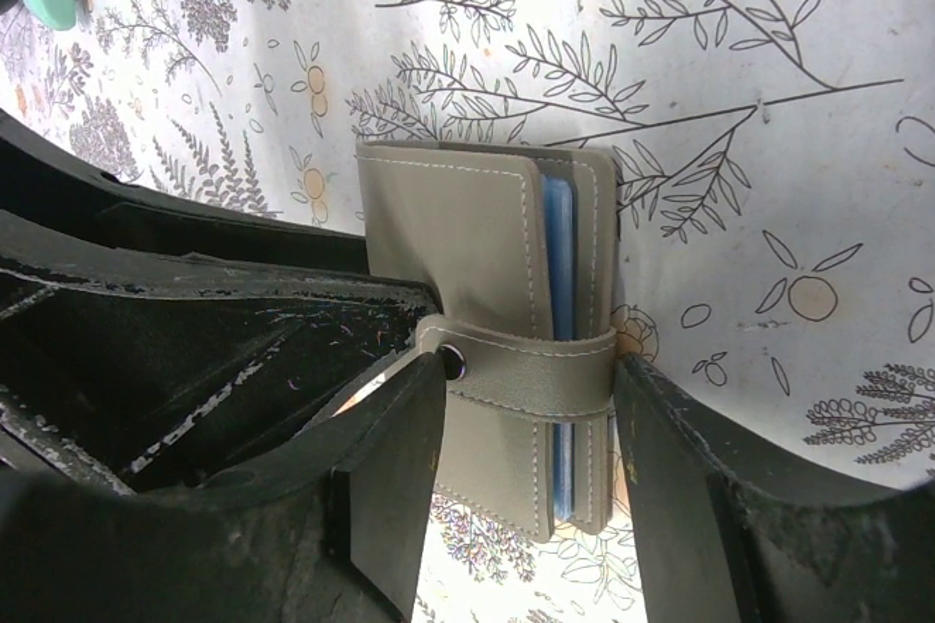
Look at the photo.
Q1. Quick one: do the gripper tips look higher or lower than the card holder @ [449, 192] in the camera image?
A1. lower

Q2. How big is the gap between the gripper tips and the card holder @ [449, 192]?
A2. 4.6 cm

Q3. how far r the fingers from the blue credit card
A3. 4.3 cm

